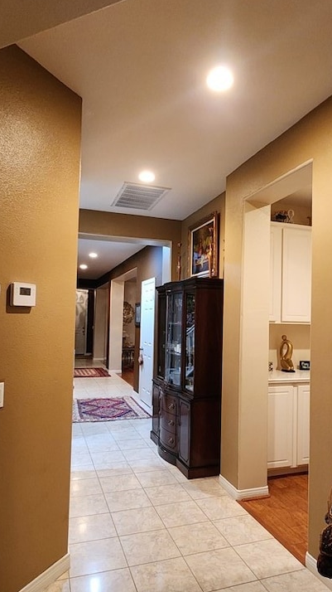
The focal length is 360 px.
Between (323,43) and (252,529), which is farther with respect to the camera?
(252,529)

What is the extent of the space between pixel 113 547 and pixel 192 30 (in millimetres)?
2848

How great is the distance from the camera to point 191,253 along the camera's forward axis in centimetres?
443

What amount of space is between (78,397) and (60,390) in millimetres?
4682

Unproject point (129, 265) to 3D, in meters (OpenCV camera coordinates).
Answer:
(-0.74, -0.61, 7.64)

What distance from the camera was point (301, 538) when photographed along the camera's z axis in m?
2.35

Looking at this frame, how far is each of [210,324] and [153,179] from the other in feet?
4.85

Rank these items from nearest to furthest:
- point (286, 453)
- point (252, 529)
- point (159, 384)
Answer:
point (252, 529)
point (286, 453)
point (159, 384)

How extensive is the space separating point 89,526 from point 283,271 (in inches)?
107

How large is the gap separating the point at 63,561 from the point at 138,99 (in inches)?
107

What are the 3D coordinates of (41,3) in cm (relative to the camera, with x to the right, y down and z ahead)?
(-37, -87, 113)

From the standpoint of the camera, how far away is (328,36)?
1652 mm

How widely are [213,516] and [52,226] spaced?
7.52 ft

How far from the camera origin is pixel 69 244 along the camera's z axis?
212 cm

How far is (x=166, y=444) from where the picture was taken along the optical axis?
12.3 feet

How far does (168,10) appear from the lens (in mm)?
1557

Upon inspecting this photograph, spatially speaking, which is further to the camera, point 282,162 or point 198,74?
point 282,162

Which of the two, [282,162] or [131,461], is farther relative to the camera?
[131,461]

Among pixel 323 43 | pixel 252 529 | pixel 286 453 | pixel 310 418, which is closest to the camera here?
pixel 323 43

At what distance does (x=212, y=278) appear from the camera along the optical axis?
355 centimetres

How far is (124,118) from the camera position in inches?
97.4

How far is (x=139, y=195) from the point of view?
12.9 ft

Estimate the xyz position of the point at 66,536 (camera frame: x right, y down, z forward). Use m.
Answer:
(-0.56, 1.37, 2.06)
